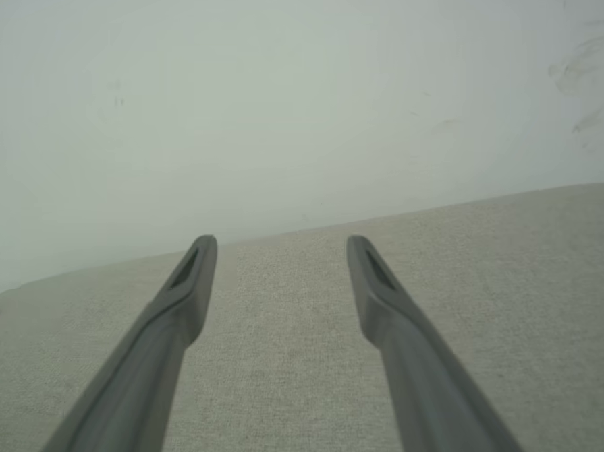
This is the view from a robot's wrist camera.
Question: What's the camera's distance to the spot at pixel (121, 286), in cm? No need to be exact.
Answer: around 46 cm

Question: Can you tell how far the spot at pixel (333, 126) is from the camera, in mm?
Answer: around 562 mm

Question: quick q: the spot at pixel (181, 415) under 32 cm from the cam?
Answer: yes

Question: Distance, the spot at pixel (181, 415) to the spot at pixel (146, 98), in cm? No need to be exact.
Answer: around 52 cm

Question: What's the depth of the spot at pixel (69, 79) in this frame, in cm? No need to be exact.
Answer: around 56 cm

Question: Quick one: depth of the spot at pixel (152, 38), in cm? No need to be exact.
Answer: around 52 cm

